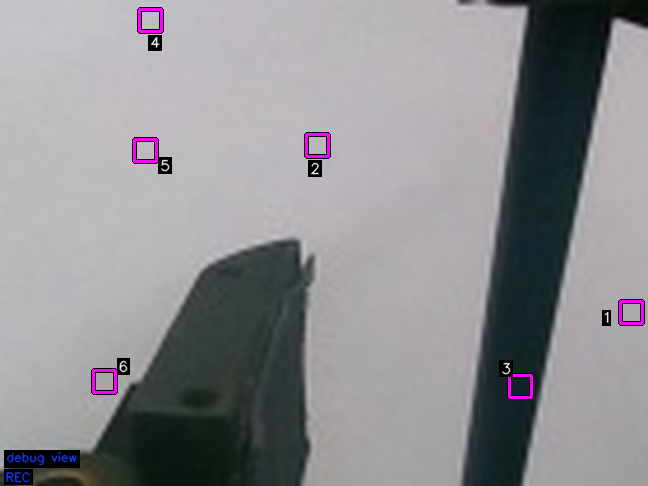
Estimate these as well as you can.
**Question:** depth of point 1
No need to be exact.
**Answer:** ~0.30 m.

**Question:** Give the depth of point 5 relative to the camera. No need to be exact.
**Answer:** ~0.35 m.

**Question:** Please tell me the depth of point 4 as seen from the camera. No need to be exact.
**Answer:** ~0.43 m.

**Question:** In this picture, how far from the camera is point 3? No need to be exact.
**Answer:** ~0.09 m.

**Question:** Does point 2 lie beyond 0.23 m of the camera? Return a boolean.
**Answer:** True

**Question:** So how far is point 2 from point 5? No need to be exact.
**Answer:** ~0.06 m.

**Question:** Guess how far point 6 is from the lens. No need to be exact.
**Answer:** ~0.26 m.

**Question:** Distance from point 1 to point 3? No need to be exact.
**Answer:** ~0.23 m.

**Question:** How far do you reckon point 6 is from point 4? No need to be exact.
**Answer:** ~0.21 m.

